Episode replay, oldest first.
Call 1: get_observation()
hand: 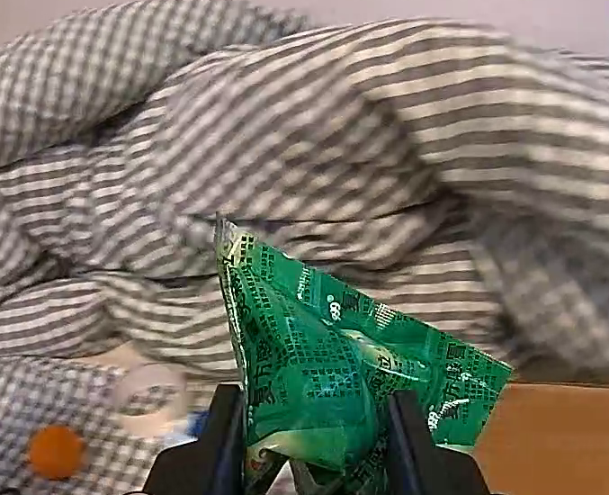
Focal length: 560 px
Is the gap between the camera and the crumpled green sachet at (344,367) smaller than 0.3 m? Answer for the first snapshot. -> Yes.
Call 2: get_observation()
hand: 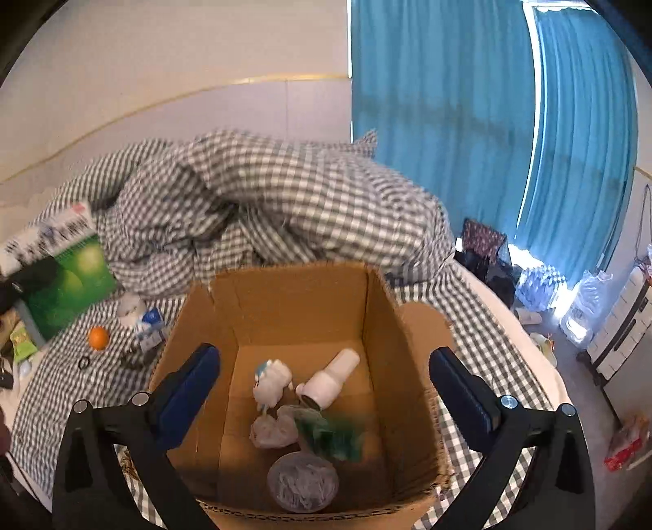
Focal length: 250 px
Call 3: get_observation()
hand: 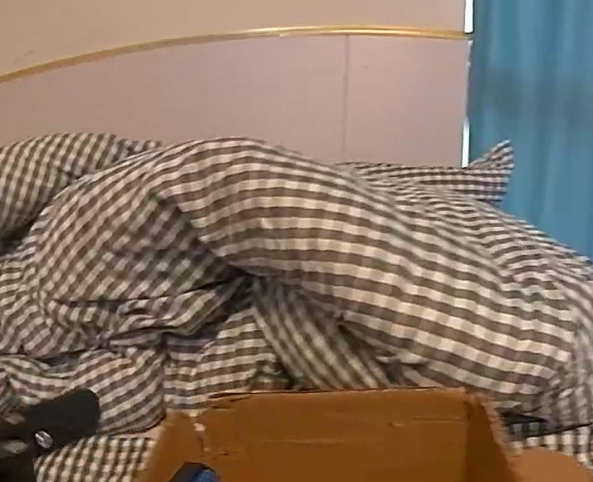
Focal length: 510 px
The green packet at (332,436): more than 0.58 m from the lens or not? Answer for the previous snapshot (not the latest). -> No.
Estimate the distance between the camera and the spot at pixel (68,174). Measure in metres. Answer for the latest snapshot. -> 0.702 m.
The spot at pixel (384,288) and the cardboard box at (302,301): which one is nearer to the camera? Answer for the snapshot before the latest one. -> The spot at pixel (384,288).
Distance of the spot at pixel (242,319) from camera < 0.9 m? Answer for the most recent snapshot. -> Yes.
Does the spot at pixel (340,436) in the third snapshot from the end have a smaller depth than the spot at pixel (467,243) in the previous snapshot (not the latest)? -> Yes.
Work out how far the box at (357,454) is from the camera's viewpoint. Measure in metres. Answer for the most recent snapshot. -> 0.390 m.
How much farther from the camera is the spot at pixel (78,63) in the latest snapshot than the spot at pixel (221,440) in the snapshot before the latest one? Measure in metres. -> 1.135 m.
